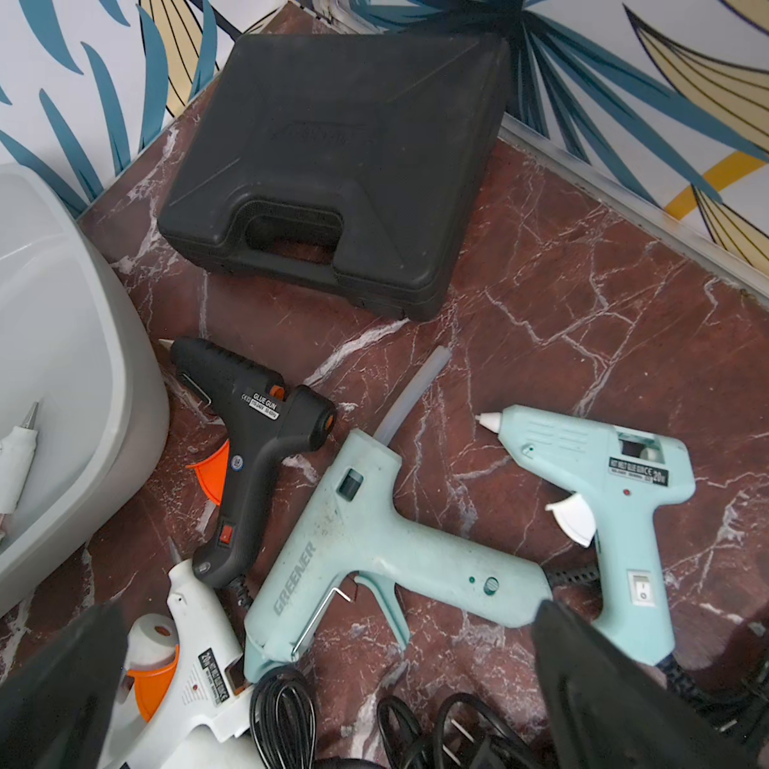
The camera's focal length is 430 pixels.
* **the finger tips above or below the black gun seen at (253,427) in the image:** below
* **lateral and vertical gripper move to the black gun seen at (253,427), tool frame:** 5cm to the left; 8cm down
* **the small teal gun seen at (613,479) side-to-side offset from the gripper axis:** 16cm to the right
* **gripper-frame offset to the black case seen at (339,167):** 1cm to the right; 8cm up; 27cm forward
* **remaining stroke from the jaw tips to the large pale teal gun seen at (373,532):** 14cm
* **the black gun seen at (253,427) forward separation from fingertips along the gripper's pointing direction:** 20cm
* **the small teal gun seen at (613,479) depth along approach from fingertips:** 13cm
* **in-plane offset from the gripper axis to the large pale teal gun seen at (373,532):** 3cm to the right; 11cm down
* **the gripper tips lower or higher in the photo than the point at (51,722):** higher
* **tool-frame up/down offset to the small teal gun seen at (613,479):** 7cm down
